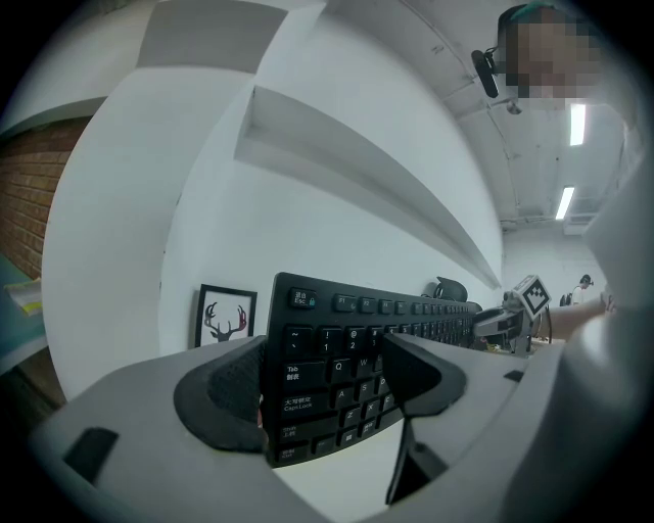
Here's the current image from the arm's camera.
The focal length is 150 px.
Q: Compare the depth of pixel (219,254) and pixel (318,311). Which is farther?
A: Pixel (219,254).
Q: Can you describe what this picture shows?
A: A gripper with dark fingertips holds a black keyboard near a white wall, with a small framed deer picture behind it and a person with a blurred face at the upper right.
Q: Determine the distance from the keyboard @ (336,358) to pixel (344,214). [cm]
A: 52.4 cm.
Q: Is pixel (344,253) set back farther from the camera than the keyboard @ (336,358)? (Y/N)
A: Y.
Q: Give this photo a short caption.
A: Gripper holding a black keyboard
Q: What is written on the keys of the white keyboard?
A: The keyboard is black, not white, and its keys have pale letters, numbers and symbols on them.
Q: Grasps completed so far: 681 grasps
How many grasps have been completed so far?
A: 681 grasps
